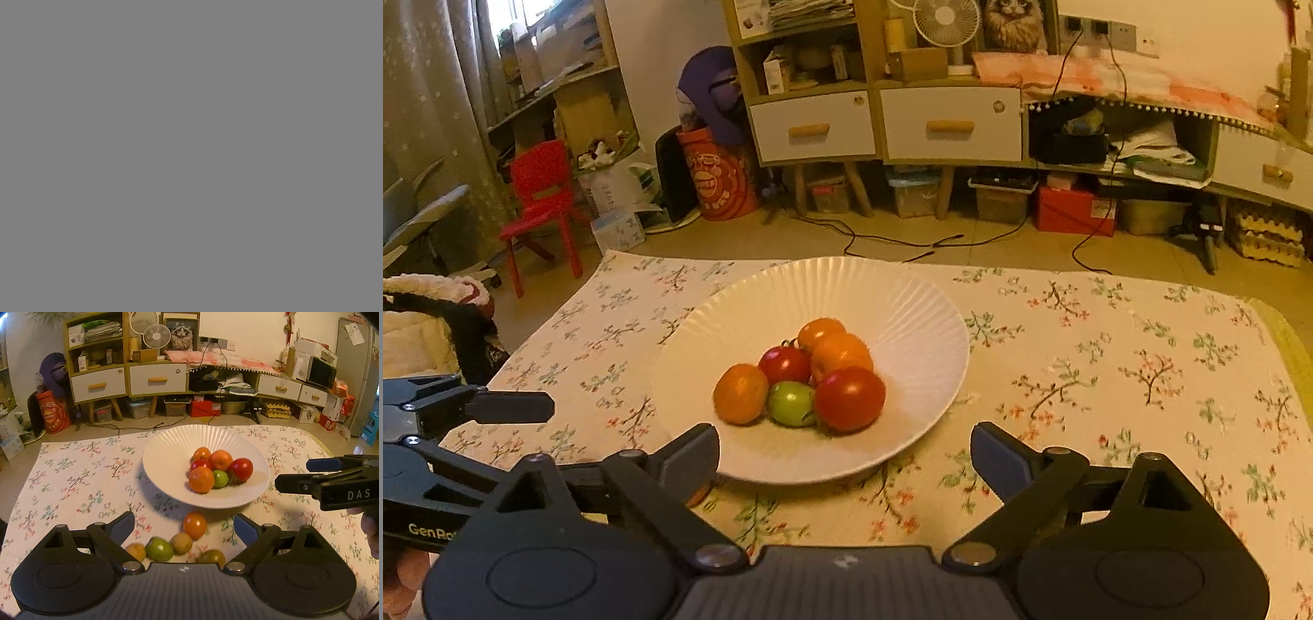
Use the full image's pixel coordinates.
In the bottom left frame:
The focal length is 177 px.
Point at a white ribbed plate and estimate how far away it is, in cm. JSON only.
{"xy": [165, 454], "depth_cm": 30.6}
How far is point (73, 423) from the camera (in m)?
1.131
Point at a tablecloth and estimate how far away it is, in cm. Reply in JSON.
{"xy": [71, 477], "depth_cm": 28.6}
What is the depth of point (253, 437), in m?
0.411
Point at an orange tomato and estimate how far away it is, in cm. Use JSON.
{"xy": [194, 525], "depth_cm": 21.4}
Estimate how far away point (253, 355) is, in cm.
116.5
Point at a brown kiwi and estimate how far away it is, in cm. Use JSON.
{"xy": [182, 544], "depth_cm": 19.7}
